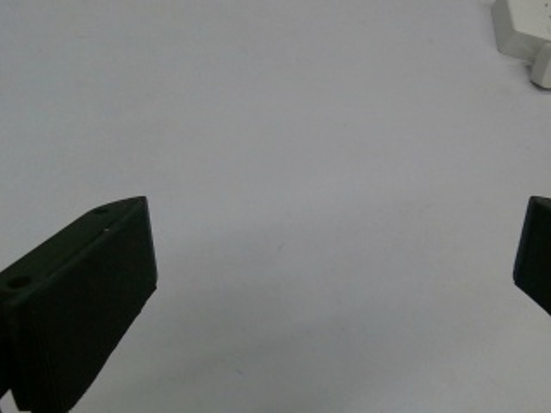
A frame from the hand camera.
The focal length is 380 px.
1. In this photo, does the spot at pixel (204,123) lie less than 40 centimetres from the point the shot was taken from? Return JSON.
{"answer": true}
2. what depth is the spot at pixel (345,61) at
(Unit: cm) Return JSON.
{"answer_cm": 29.7}
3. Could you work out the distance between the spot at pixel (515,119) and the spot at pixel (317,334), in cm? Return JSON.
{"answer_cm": 24.2}
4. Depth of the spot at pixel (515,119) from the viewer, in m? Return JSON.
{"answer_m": 0.283}
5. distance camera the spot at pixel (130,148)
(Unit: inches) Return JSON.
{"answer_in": 8.9}
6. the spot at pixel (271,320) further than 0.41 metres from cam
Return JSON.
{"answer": false}
